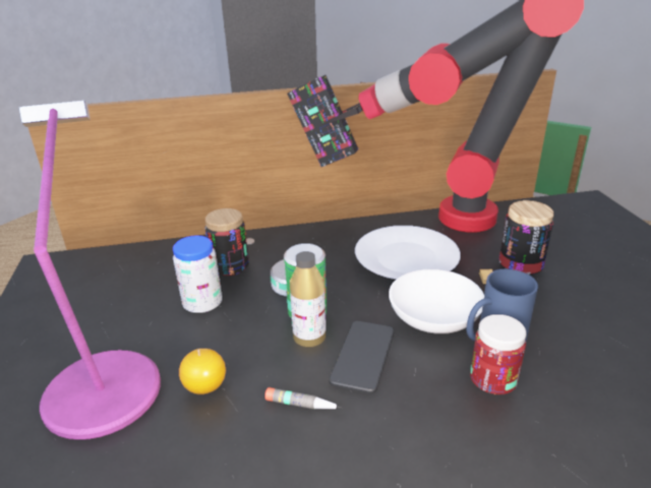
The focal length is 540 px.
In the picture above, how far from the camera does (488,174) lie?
1086 millimetres

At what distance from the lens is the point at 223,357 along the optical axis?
84.2cm

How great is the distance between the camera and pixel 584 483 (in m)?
0.639

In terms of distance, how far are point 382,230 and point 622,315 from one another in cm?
46.8

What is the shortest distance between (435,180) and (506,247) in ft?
1.868

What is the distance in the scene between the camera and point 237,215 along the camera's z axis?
101.1 cm

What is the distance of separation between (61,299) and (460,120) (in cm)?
114.6

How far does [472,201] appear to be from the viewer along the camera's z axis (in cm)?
114.6

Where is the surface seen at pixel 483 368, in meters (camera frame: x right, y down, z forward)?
(0.218, 0.172, 0.745)

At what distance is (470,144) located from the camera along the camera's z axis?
1098 millimetres

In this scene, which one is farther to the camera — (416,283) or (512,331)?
(416,283)

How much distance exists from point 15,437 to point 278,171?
89.9cm

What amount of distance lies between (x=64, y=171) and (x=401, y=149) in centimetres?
86.8

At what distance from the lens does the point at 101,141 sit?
1315mm

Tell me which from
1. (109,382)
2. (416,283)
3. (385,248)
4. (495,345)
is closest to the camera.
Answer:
(495,345)

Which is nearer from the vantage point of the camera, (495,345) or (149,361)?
(495,345)

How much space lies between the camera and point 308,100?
1.195 m

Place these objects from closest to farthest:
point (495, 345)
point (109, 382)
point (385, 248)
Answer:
point (495, 345) < point (109, 382) < point (385, 248)

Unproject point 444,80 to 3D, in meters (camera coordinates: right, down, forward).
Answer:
(0.221, -0.305, 1.006)

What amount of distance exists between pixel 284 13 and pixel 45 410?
180.3 centimetres

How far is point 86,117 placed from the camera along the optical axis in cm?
80.7

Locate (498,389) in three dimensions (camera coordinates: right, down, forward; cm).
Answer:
(24.1, 20.3, 75.0)
